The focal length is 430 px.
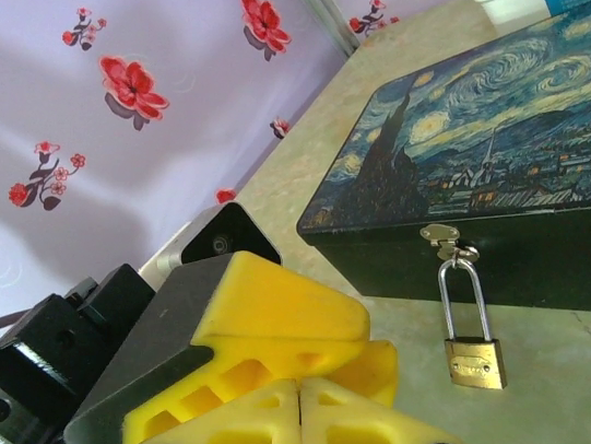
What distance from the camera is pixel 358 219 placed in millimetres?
278

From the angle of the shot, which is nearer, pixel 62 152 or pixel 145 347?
pixel 145 347

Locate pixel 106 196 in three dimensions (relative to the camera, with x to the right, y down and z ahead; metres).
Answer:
(-0.299, -0.041, 0.670)

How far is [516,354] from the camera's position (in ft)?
0.791

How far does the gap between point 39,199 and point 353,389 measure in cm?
65.3

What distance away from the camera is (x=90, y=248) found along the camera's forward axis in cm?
66.2

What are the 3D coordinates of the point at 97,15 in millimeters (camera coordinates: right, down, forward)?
(-301, -313, 647)

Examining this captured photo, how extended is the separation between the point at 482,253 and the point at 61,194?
0.611 meters

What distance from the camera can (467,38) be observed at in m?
0.542

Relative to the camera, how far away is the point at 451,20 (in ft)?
2.009

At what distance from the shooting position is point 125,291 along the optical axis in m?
0.143

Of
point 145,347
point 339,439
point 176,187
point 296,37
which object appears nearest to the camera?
point 339,439

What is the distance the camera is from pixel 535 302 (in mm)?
247

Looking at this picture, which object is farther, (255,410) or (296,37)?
(296,37)

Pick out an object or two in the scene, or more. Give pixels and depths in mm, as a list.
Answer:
- starry-night box (485,135): 250 mm
- brass padlock (474,362): 233 mm

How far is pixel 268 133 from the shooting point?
0.814 meters

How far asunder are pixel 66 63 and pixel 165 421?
26.67 inches

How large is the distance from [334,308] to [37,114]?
663 mm
